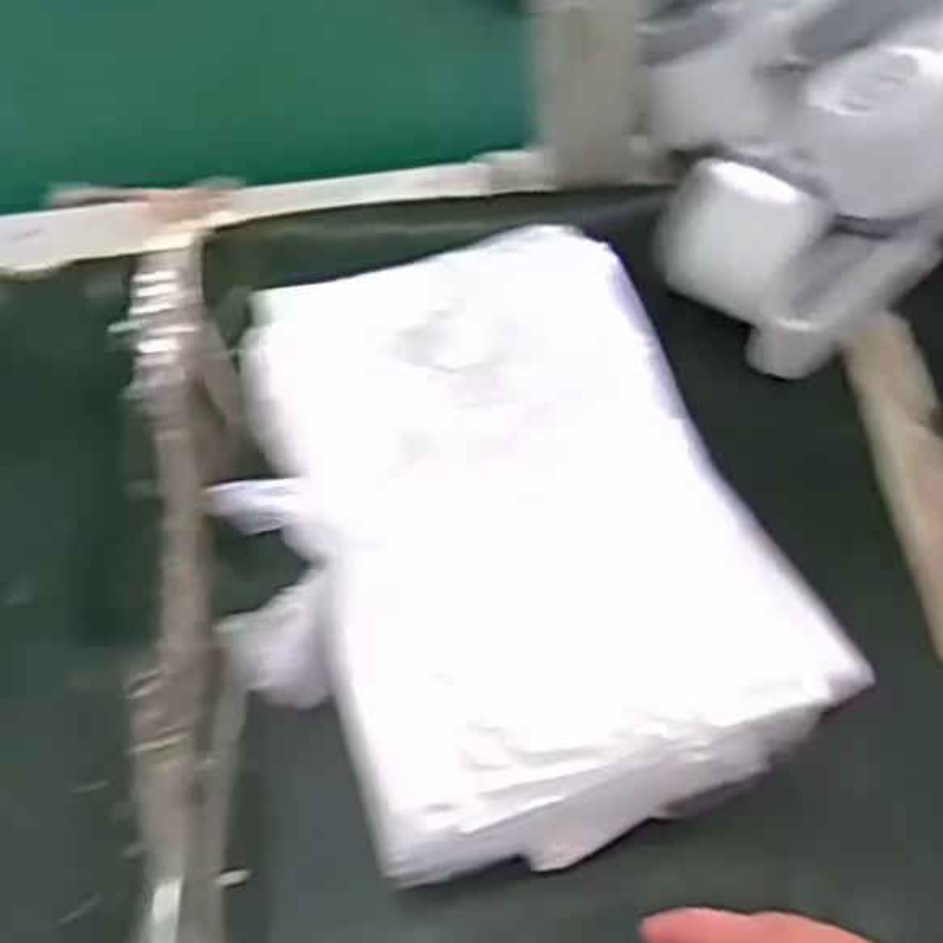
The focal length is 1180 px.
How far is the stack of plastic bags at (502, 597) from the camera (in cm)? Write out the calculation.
Opposite edges: (260, 292), (603, 852)
True size ≈ 25.1 cm
Apparent size = √((603 - 260)² + (852 - 292)²) = 657 px
Distance from the camera = focal length × true size / apparent size = 1180 × 25.1 / 657 = 45.1 cm
